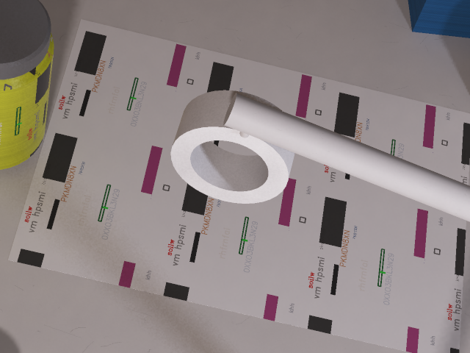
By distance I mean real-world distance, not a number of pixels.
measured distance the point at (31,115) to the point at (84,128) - 7.3 cm
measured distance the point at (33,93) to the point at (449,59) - 34.7 cm
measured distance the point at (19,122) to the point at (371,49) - 29.6 cm
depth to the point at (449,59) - 98.2 cm
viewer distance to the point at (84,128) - 88.2 cm
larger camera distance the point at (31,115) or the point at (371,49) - The point at (371,49)
